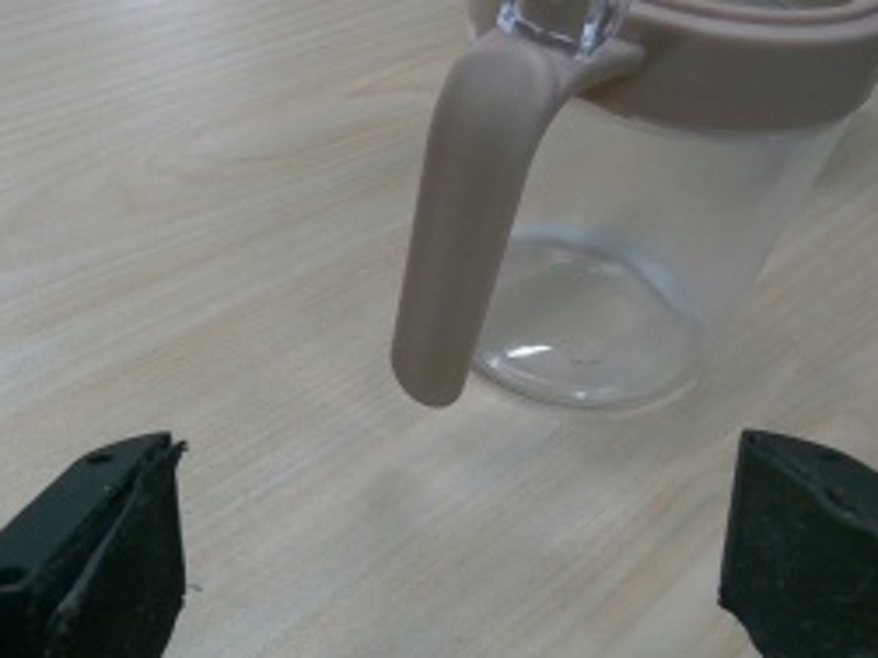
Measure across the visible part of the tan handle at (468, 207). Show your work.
Actual span ≈ 6.2 cm
Endpoints: (393, 347), (555, 49)
Apparent span = √((555 - 393)² + (347 - 49)²) = 339 px
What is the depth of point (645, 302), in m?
0.163
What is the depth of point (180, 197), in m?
0.227
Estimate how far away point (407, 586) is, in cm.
15.3
